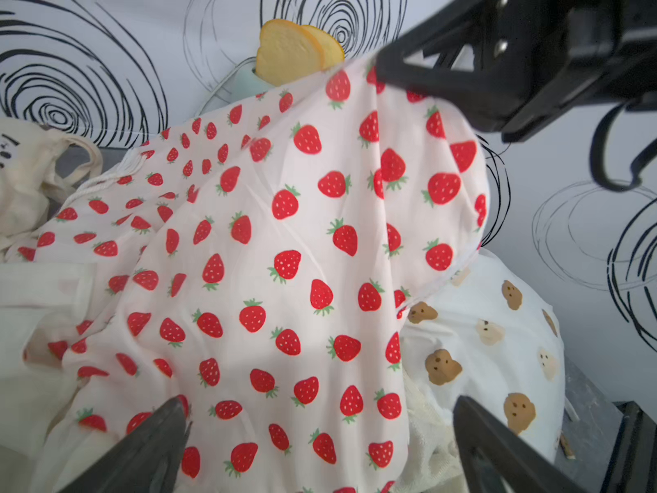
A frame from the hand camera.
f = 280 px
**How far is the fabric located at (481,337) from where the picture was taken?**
31.2 centimeters

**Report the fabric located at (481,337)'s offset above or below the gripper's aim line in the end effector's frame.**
Down: 13.7 centimeters

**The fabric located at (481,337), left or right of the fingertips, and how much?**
Right: 18.4 centimeters

